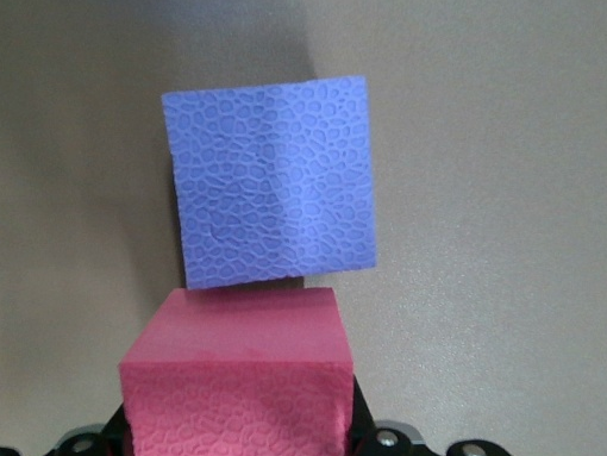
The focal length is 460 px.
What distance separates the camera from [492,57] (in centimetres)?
19.3

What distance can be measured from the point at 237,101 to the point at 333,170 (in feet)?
0.112

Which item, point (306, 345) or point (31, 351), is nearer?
point (306, 345)

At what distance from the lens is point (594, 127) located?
0.649 feet

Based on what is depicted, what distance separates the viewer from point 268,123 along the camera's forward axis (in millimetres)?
132

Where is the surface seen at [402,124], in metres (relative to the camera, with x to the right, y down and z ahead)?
(0.042, -0.044, 0.198)

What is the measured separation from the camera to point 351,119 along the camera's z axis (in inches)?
5.28

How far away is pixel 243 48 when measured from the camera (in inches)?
7.55

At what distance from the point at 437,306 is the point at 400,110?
90mm

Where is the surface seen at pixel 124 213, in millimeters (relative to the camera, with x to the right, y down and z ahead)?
(-81, -6, 204)

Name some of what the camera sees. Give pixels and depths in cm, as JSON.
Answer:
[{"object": "red block", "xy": [241, 404], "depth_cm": 11.3}, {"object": "purple block", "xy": [275, 183], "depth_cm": 13.5}]

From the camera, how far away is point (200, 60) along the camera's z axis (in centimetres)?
19.2

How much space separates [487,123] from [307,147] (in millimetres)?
102

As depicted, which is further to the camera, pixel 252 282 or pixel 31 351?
pixel 31 351

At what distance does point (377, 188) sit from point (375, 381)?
0.092 meters

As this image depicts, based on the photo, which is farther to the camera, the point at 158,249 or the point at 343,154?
the point at 158,249

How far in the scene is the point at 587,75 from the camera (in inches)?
7.63

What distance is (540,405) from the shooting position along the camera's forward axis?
22.3 cm
